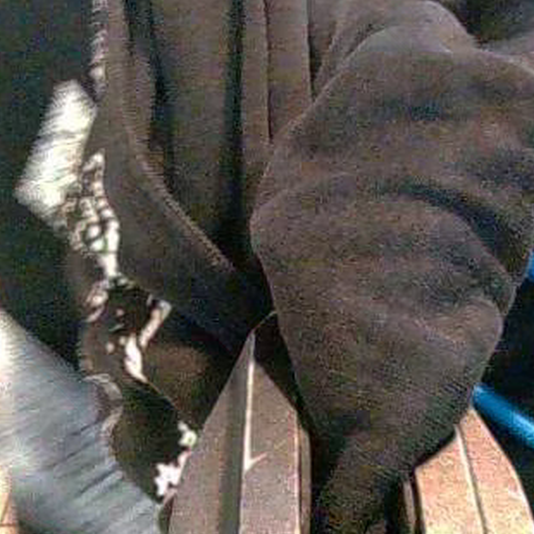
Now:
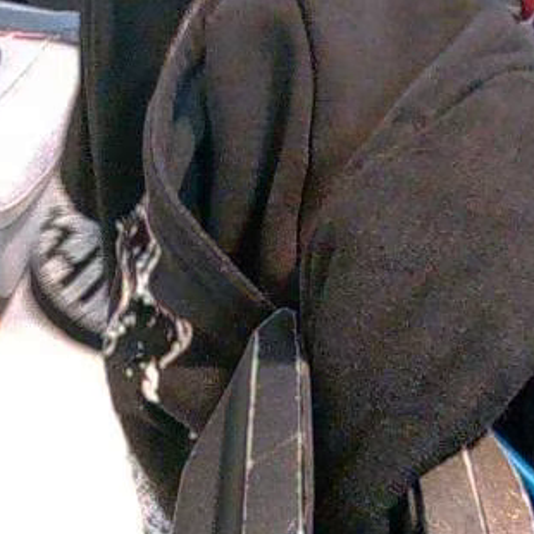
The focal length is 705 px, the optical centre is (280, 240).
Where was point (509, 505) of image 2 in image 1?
on the gripper
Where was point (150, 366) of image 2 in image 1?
moved
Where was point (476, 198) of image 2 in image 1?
moved
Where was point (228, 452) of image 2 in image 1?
on the gripper
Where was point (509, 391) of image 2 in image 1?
on the gripper
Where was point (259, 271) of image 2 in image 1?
moved
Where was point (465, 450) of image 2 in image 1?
on the gripper
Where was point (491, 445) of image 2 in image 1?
on the gripper
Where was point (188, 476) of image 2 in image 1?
on the gripper
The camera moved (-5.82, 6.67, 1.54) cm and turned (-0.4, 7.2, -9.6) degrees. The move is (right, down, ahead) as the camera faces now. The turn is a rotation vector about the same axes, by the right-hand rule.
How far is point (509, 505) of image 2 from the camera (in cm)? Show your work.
Match in image 1: it moves with the camera, so can't triangulate
Depth ~ 6.8 cm
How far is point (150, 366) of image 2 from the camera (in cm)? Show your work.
Match in image 1: it moved, so can't triangulate
Depth ~ 12.8 cm
